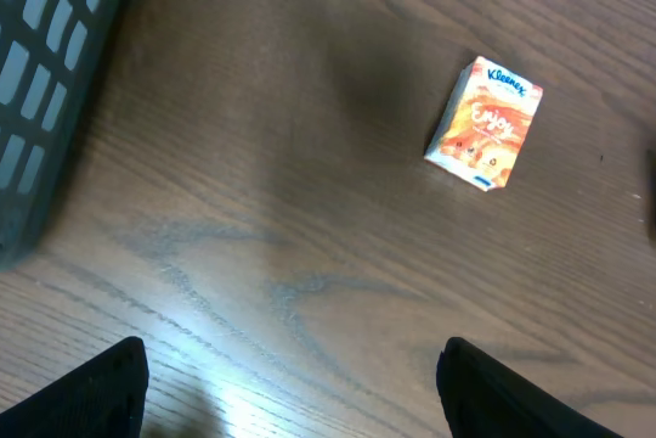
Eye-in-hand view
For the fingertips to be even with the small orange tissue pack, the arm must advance 174 mm.
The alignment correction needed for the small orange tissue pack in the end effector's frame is 118 mm to the right and 8 mm up.
